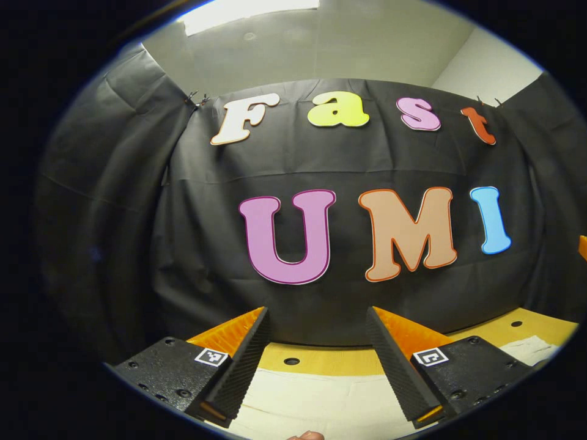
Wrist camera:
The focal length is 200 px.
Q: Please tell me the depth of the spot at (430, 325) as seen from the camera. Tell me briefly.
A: Somewhere near 47.0 cm.
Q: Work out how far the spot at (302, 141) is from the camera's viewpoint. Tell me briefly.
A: Roughly 63.3 cm.
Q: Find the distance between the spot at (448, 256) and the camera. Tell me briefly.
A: Depth: 48.8 cm.
